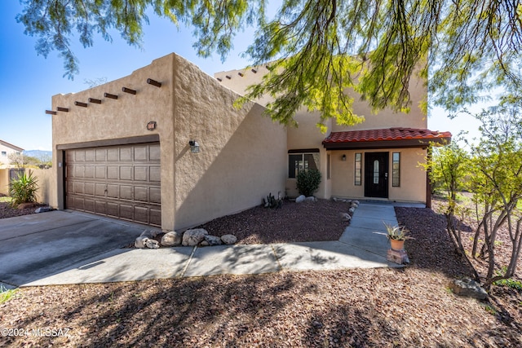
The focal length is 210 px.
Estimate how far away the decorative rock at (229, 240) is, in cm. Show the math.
Edges: (220, 240), (237, 238)
Actual size ≈ 38.1 cm
Apparent size = sqrt((237 - 220)^2 + (240 - 238)^2) = 17 px
Distance = focal length * actual size / apparent size = 210 * 38.1 / 17 = 470.6 cm
